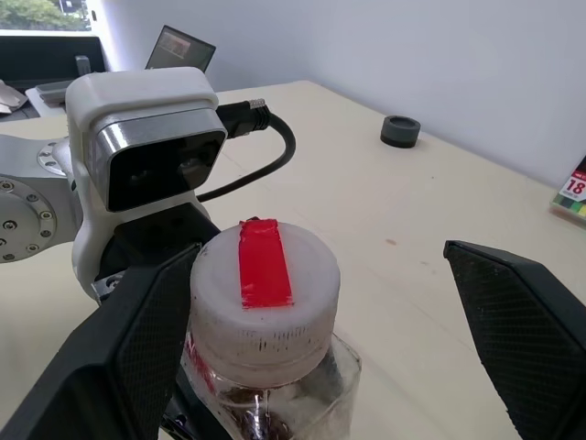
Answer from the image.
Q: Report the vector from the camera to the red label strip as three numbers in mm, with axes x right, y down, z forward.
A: -5, 16, 88
